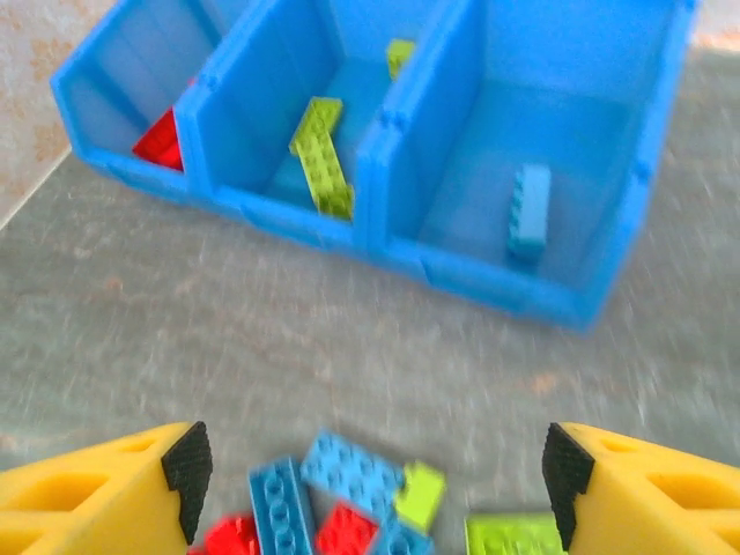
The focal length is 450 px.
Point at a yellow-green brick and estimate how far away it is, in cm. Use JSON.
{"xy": [417, 502], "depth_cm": 26.6}
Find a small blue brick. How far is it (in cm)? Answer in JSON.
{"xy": [281, 508], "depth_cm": 29.0}
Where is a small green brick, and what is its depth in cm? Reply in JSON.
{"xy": [491, 534], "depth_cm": 27.0}
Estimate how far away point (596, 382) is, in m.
0.304
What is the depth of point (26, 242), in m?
0.460
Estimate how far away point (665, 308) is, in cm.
31.6
